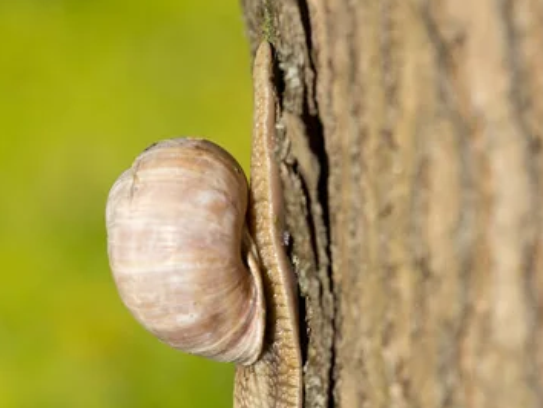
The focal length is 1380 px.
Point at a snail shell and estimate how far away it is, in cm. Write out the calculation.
Location: (187, 250)
Edges: (157, 143), (220, 359)
Size in pixels = √((220 - 157)² + (359 - 143)²) = 225 px
True size ≈ 3.9 cm
Depth = focal length × true size / size in pixels = 1380 × 3.9 / 225 = 23.9 cm
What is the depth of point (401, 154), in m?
0.186
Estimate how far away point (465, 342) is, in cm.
18.4
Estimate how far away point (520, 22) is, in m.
0.173
